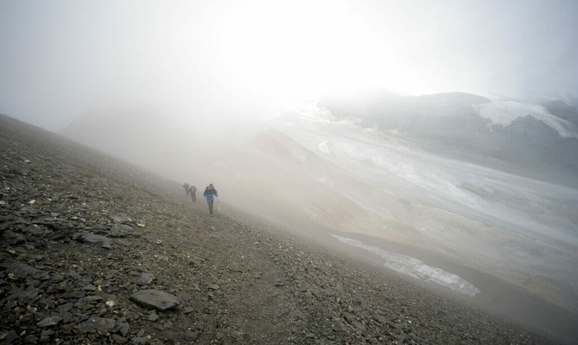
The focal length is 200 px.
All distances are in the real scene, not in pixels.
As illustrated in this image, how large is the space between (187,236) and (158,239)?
1568 mm

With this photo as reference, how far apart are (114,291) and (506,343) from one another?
16896 millimetres

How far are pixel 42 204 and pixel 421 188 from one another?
2172 inches

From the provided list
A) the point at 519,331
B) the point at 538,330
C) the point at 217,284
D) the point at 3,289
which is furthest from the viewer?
the point at 538,330

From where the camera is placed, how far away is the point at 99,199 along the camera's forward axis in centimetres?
877

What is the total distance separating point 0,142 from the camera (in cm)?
1229

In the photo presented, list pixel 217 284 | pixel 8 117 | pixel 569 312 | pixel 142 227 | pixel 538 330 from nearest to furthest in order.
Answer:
1. pixel 217 284
2. pixel 142 227
3. pixel 538 330
4. pixel 569 312
5. pixel 8 117

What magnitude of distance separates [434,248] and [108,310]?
119 feet

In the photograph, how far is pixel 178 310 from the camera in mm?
4941

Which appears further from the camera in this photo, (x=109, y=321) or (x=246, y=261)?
(x=246, y=261)

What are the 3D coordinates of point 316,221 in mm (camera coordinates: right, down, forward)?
(3992, 7160, 28984)

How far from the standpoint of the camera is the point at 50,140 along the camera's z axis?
2220 centimetres

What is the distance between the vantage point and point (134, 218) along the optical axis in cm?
821

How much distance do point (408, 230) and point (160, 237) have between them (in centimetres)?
3516

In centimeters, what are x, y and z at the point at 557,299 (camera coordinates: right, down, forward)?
(3053, 1442, 2256)

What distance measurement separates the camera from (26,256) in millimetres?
4344

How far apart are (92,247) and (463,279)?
3218 centimetres

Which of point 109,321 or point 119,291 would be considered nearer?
point 109,321

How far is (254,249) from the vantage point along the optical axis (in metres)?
10.1

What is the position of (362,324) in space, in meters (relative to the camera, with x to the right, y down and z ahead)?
(2.54, 5.25, 6.87)

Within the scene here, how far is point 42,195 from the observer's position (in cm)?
716

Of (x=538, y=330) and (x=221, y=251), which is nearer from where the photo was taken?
(x=221, y=251)

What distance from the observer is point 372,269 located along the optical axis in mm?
14070
